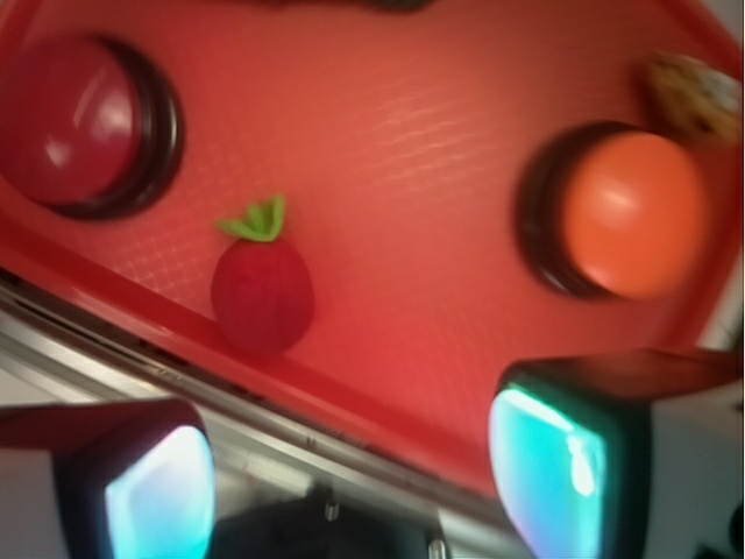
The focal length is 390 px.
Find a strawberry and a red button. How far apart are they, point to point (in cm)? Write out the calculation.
Strawberry: at (262, 288), depth ≈ 15.0 cm
Red button: at (68, 98), depth ≈ 13.9 cm
Offset across the image ≈ 10.6 cm
Depth offset = 15.0 - 13.9 = 1.1 cm
Straight-line distance = √(offset across the image² + depth offset²) = √(10.6² + 1.1²) = 10.7 cm
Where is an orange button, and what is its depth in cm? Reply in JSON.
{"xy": [634, 204], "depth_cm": 15.5}
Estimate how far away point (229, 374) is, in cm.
18.2
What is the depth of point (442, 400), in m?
0.204
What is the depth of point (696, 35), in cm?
17.6
